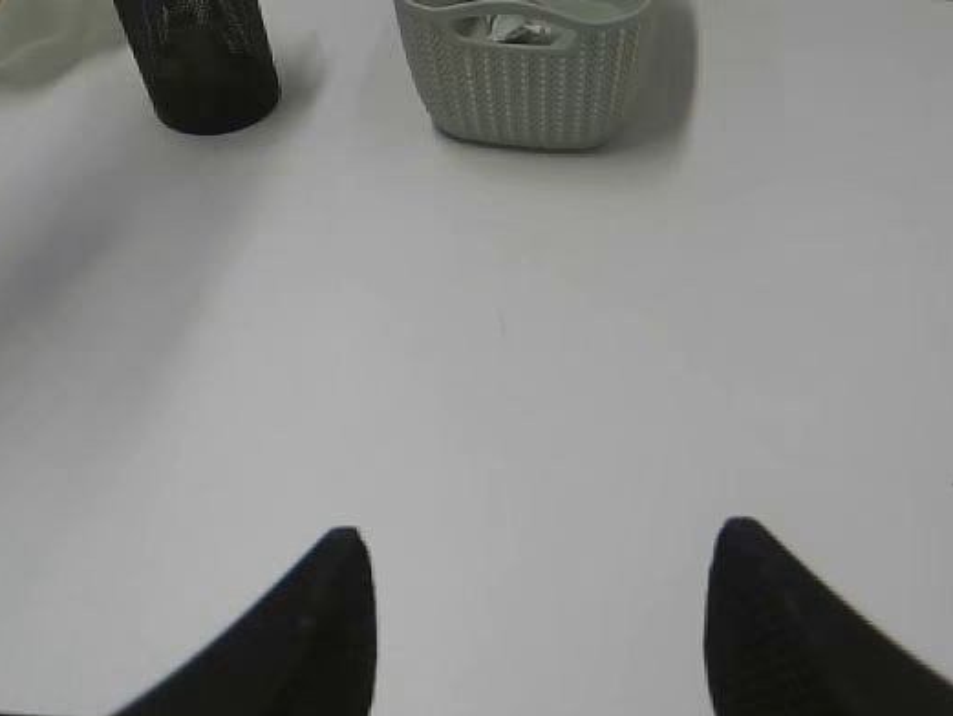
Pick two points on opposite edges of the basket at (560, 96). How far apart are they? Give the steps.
True size ≈ 13.0 cm
Edges: (412, 75), (642, 75)
Apparent size = 642 - 412 = 230 px
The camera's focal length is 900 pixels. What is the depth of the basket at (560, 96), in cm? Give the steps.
Depth = focal length · true size / apparent size = 900 · 13.0 / 230 = 50.9 cm
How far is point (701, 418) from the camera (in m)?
0.408
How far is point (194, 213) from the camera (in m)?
0.497
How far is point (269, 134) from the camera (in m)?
0.543
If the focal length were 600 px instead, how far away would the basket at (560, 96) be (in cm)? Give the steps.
Depth = focal length · true size / apparent size = 600 · 13.0 / 230 = 33.9 cm
